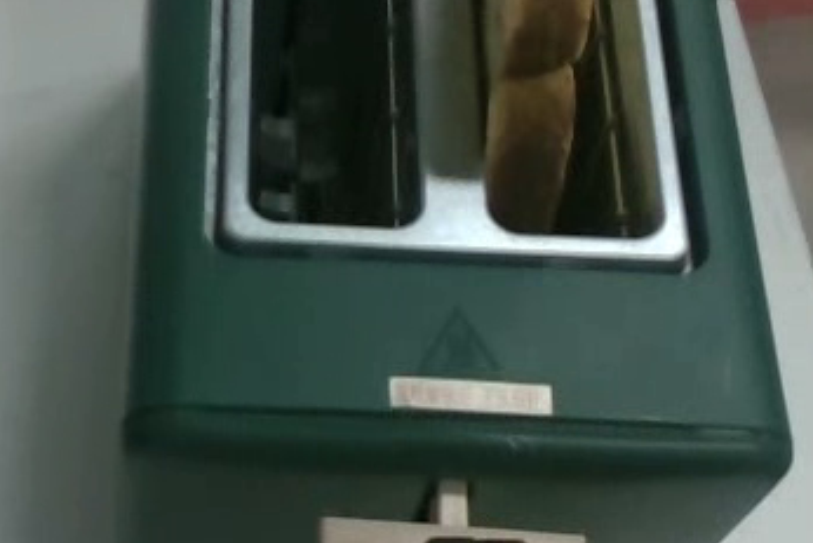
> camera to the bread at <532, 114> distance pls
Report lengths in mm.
283 mm.
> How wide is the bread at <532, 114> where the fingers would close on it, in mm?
16 mm.
